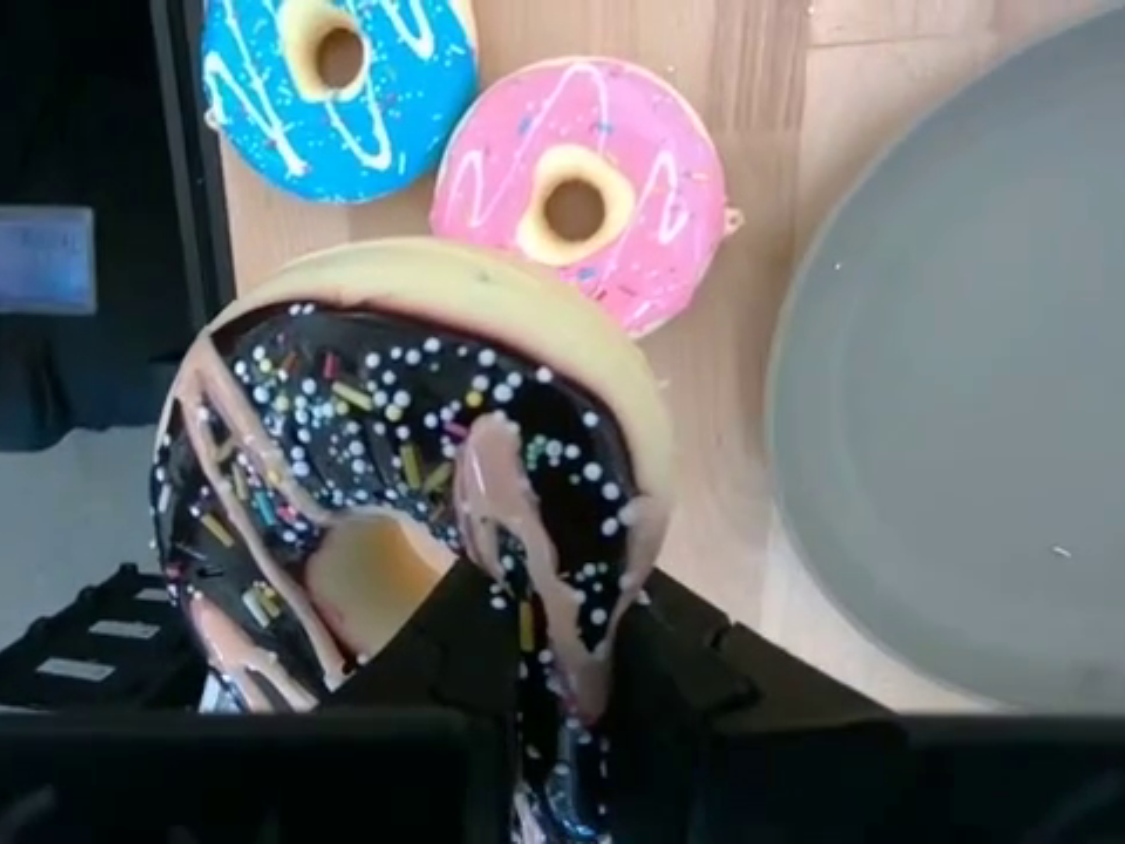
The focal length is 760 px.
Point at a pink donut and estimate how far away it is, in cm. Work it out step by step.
Location: (589, 120)
Edge pixels: (466, 114), (719, 243)
Span in the image = sqrt((719 - 466)**2 + (243 - 114)**2) = 284 px
Real span ~ 7.8 cm
Distance = focal length * real span / span in the image = 760 * 7.8 / 284 = 20.9 cm
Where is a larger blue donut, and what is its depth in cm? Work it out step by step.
Location: (343, 144)
Edge pixels: (207, 101), (469, 101)
Span in the image = 469 - 207 = 262 px
Real span ~ 7.8 cm
Distance = focal length * real span / span in the image = 760 * 7.8 / 262 = 22.6 cm
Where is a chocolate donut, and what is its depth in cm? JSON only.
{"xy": [411, 390], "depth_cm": 8.1}
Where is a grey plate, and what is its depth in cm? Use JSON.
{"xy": [994, 383], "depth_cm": 21.8}
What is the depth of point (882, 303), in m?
0.217
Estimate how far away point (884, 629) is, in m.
0.242
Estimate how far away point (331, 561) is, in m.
0.097
